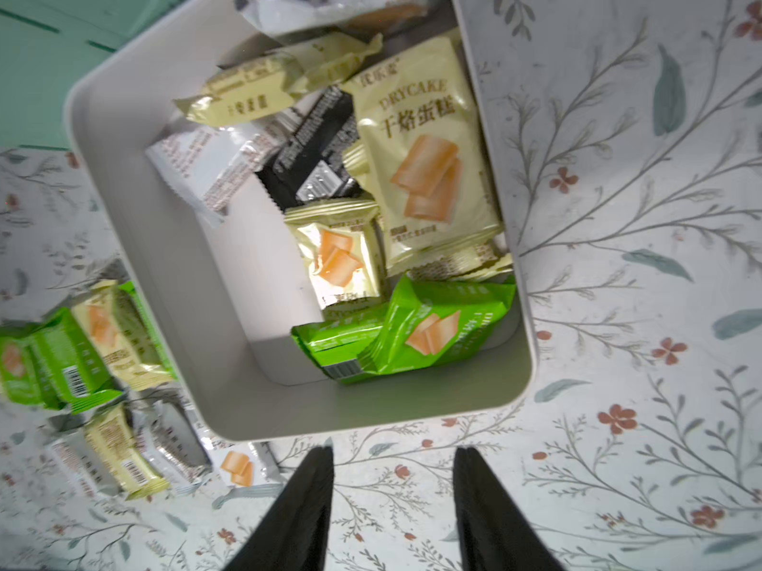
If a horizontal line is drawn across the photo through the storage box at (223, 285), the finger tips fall below it.
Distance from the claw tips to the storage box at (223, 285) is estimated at 0.181 metres.
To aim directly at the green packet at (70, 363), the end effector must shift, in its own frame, down.
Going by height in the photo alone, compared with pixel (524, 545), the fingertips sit higher.
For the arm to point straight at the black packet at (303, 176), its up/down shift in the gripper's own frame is 0.057 metres up.
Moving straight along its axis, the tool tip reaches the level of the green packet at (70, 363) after 0.144 metres.
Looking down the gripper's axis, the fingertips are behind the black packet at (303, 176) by 0.116 metres.
